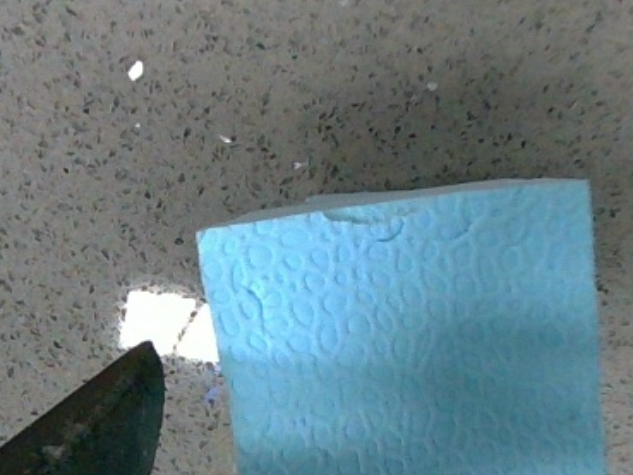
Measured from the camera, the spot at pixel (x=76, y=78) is 21 cm away.
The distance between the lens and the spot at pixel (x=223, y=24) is 21 cm.
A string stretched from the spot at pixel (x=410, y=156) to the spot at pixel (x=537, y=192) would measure 11 cm.
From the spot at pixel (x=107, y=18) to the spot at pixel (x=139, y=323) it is 9 cm.
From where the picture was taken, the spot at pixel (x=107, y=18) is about 21 cm away.
